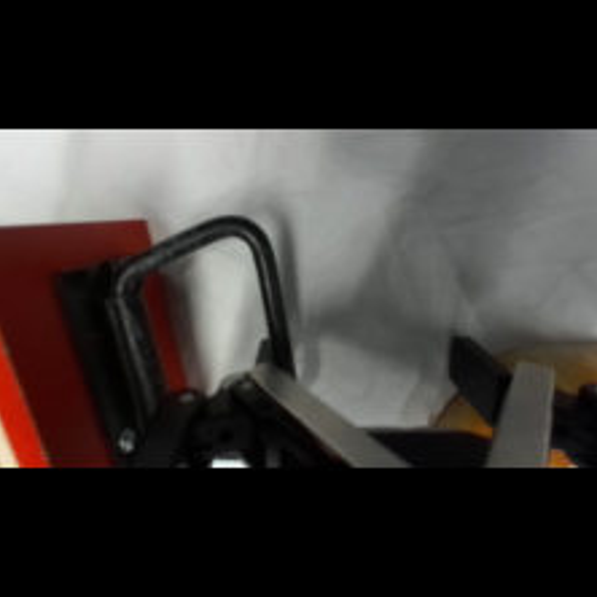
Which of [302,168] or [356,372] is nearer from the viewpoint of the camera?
[302,168]

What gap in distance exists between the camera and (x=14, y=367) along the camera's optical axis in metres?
0.089

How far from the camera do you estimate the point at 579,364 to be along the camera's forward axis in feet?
0.444

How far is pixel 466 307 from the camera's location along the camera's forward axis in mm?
150

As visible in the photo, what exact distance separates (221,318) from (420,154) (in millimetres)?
118

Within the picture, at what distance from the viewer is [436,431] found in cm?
8.4

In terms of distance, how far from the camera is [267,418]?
9.3 cm

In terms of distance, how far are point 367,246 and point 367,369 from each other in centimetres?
6.2

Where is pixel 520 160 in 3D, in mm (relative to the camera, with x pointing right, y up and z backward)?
(91, 57, -133)

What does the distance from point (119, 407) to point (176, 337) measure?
54 mm

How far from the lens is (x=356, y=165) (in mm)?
140

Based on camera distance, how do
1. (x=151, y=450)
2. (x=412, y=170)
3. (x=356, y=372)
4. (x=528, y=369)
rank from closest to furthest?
1. (x=151, y=450)
2. (x=528, y=369)
3. (x=412, y=170)
4. (x=356, y=372)

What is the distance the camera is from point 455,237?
5.64 inches

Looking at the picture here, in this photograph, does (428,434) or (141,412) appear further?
(141,412)

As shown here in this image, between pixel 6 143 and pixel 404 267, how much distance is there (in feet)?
0.635

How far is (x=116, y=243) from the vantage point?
134mm

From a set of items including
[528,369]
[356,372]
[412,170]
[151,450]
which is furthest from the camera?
[356,372]

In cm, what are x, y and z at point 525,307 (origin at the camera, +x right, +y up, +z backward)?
(10.3, -0.4, -14.7)

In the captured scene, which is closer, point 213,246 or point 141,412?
point 141,412

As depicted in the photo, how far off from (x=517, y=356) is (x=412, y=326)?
4.8 centimetres

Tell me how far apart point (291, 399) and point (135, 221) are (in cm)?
11.1

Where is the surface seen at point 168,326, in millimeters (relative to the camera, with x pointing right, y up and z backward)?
(-65, -14, -163)

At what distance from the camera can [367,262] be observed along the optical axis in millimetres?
150
